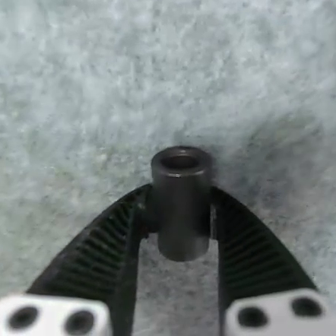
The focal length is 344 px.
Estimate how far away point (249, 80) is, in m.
0.106
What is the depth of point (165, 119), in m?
0.112
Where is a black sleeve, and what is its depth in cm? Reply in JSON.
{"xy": [181, 223], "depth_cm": 11.2}
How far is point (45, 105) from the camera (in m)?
0.109
